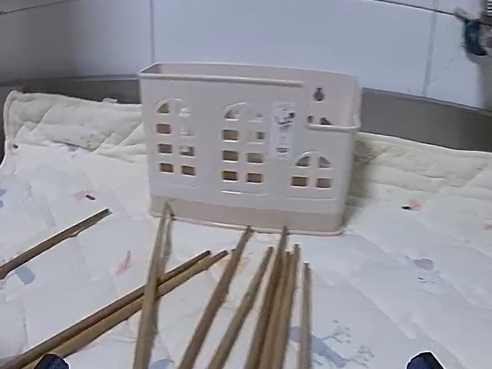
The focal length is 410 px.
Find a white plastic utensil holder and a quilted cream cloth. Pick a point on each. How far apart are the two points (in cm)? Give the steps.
White plastic utensil holder: pixel (243, 144), depth ≈ 34.5 cm
Quilted cream cloth: pixel (437, 265), depth ≈ 34.5 cm
Gap across the image ≈ 20.7 cm
Depth gap = 34.5 − 34.5 = 0.0 cm
Distance = √(gap across the image² + depth gap²) = √(20.7² + 0.0²) = 20.7 cm
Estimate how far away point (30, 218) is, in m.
0.398
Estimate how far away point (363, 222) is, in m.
0.405
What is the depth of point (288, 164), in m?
0.350
